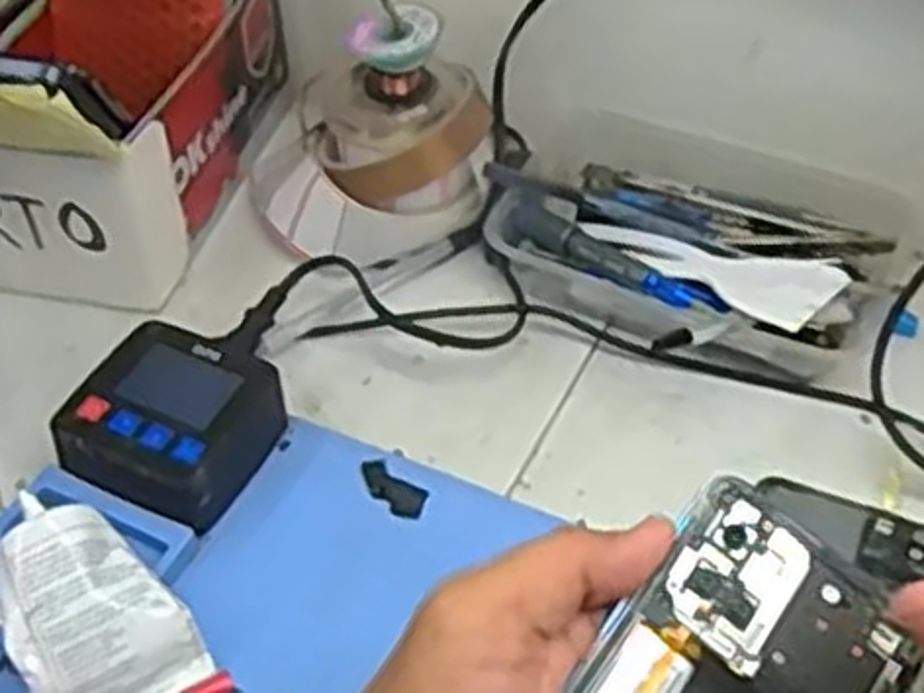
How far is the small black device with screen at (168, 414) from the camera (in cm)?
51.6
